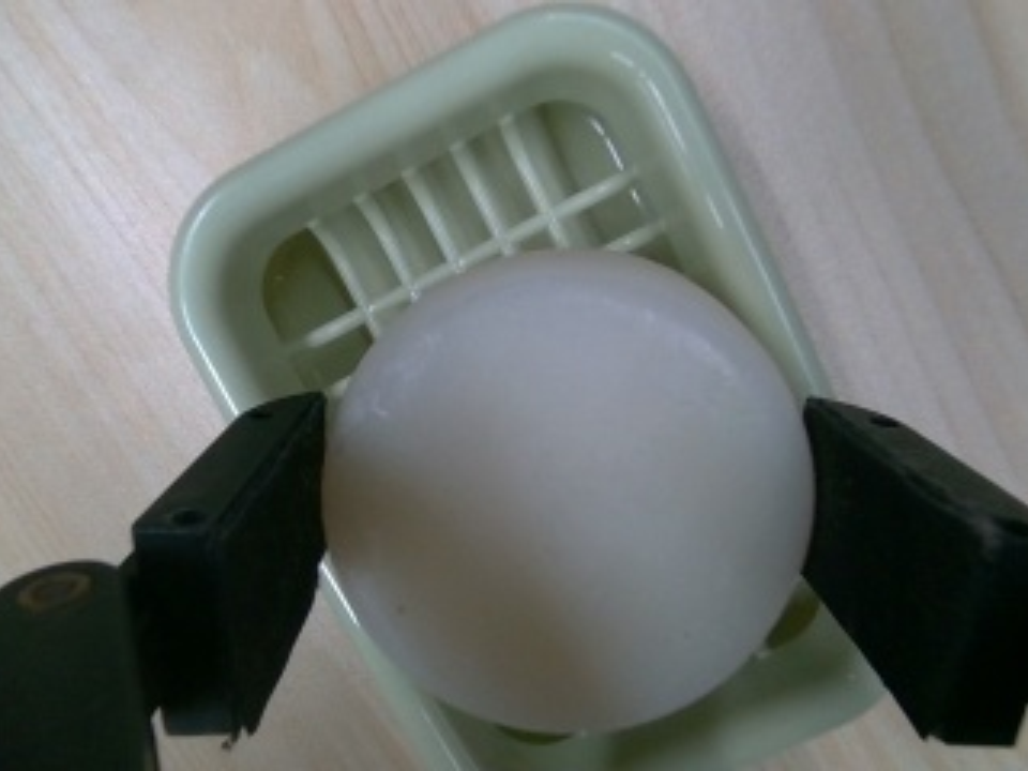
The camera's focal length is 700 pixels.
What's the camera's distance to the pale green slotted tray? (in inches)

4.7

Give me the width of the round white soap, please. (in inches)

2.2

how far away is the pale green slotted tray at (x=534, y=146) from the round white soap at (x=570, y=489)
(in inches)

2.6

